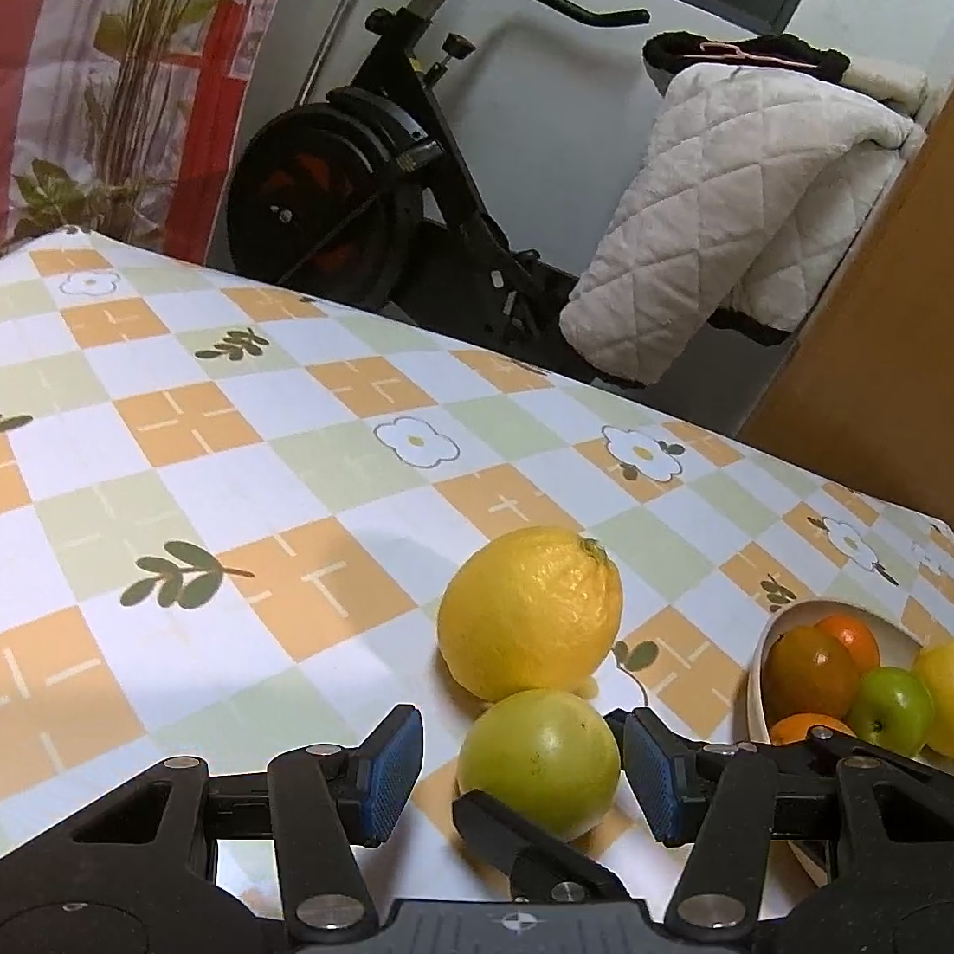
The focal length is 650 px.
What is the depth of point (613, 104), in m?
1.00
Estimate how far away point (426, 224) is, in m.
1.02
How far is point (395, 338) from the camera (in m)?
0.39
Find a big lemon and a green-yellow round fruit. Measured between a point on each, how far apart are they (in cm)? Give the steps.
Big lemon: at (533, 609), depth ≈ 18.4 cm
Green-yellow round fruit: at (543, 750), depth ≈ 16.5 cm
Gap across the image ≈ 3.6 cm
Depth gap = 18.4 − 16.5 = 1.9 cm
Distance = √(gap across the image² + depth gap²) = √(3.6² + 1.9²) = 4.1 cm
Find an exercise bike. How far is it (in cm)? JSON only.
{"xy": [326, 196], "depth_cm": 100.3}
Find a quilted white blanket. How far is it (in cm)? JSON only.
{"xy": [763, 171], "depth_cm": 61.2}
